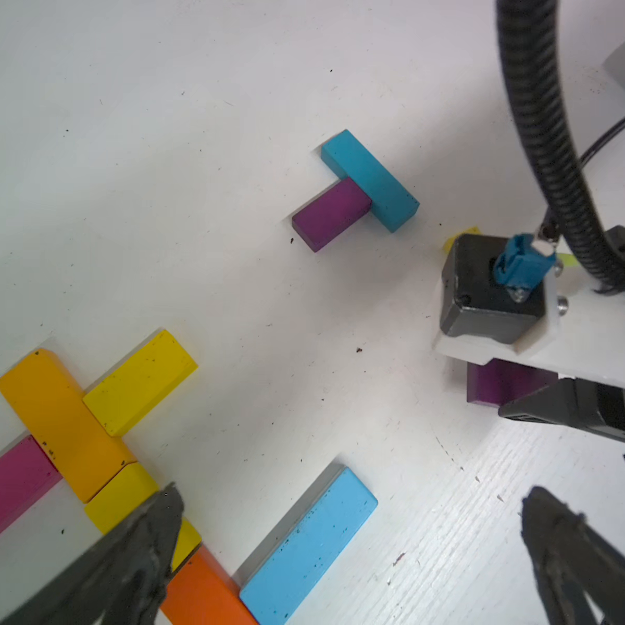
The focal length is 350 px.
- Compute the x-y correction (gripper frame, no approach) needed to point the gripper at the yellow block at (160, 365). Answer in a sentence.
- The alignment correction needed for the yellow block at (160, 365) in the gripper's own frame is 12.2 cm left and 4.4 cm down.
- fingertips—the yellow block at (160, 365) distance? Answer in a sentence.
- Measured at the fingertips, my distance to the yellow block at (160, 365) is 17.8 cm.
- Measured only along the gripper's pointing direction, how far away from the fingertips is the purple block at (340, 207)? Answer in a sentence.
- The along-axis distance from the fingertips to the purple block at (340, 207) works out to 21.8 cm.
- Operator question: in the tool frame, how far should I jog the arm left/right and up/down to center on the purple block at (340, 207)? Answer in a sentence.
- The sideways and vertical offset from the gripper's axis to the purple block at (340, 207) is 0.8 cm left and 2.9 cm up.
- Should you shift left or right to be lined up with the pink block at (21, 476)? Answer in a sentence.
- With respect to the fingers, the pink block at (21, 476) is located on the left.
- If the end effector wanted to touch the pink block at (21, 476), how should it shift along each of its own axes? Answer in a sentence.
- In the end effector's own frame, reaching the pink block at (21, 476) takes a move of 18.7 cm left, 8.2 cm down and 7.4 cm forward.
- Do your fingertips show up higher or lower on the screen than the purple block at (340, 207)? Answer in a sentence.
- The fingertips are lower in the image.
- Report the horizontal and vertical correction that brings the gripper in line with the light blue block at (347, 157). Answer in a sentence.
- Getting the TCP in line with the light blue block at (347, 157) takes 0.2 cm left and 6.1 cm up.
